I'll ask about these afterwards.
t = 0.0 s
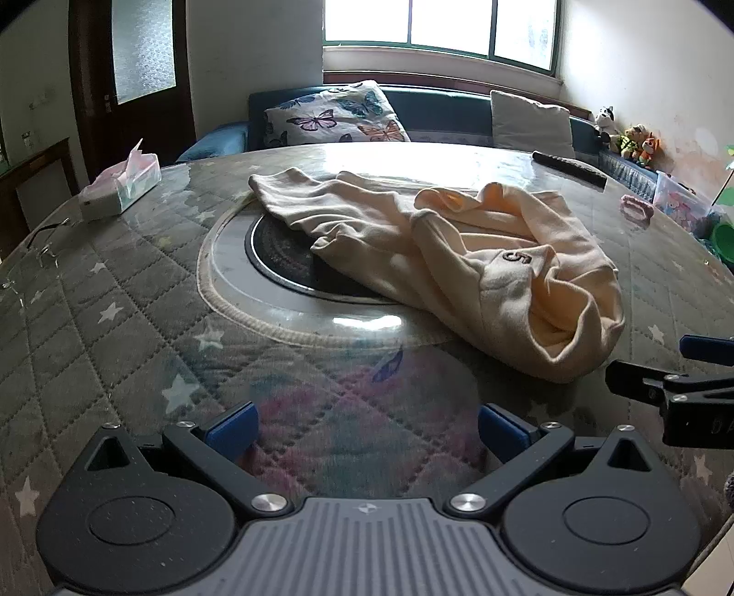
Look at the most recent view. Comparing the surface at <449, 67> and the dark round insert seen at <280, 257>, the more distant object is the surface at <449, 67>.
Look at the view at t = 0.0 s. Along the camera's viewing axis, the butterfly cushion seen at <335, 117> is one hundred thirty-eight centimetres out.
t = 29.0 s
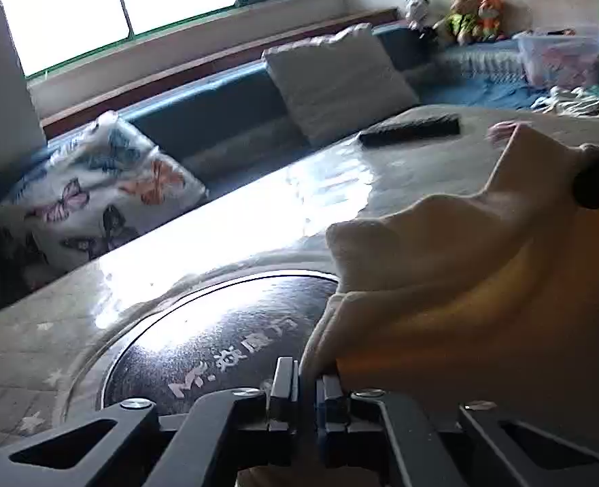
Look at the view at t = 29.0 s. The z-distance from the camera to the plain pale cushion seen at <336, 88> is two hundred fifteen centimetres.
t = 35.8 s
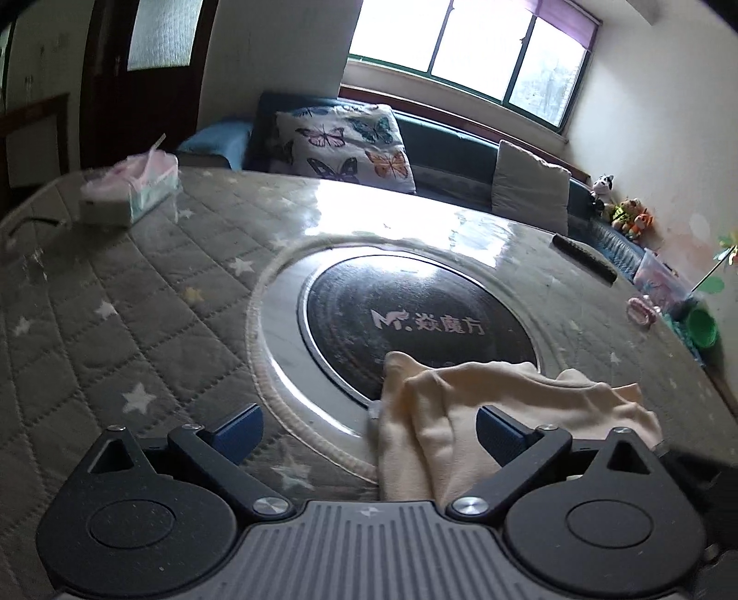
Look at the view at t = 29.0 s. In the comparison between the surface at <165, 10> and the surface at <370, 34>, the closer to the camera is the surface at <370, 34>.
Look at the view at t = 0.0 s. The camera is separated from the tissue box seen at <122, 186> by thirty-four centimetres.
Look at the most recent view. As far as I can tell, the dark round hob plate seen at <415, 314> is thirty-one centimetres from the camera.
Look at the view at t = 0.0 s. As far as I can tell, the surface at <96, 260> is twenty-seven centimetres from the camera.
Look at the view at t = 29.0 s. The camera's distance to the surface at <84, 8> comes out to two hundred thirty-nine centimetres.
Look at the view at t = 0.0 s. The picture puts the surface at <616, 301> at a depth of seventeen centimetres.
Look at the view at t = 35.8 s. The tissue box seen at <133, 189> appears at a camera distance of twenty-eight centimetres.
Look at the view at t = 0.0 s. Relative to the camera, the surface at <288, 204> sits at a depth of thirty-four centimetres.
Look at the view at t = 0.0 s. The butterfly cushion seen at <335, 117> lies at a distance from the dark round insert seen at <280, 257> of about one hundred forty-three centimetres.
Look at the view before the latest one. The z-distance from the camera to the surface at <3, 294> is one hundred forty-six centimetres.
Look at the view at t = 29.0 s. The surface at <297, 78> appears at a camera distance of two hundred eleven centimetres.
